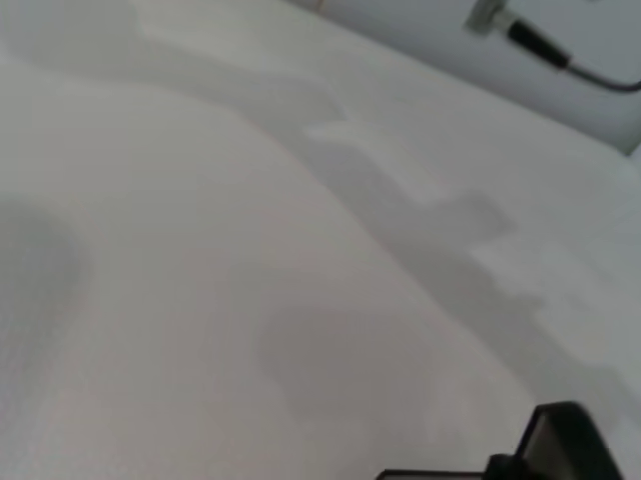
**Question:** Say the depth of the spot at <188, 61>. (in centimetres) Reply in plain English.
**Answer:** The range from the camera to the spot at <188, 61> is 45.5 cm.

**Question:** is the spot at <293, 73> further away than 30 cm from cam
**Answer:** yes

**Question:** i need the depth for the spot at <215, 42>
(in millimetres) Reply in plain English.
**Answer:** The spot at <215, 42> lies at roughly 495 mm from the camera.

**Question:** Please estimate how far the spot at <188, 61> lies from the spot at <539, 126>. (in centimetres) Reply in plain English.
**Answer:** The distance from the spot at <188, 61> to the spot at <539, 126> is 41.9 cm.

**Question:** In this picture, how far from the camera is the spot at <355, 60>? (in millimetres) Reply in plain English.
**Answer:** In camera coordinates, the spot at <355, 60> has a depth of 594 mm.

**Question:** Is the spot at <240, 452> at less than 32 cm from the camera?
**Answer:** yes

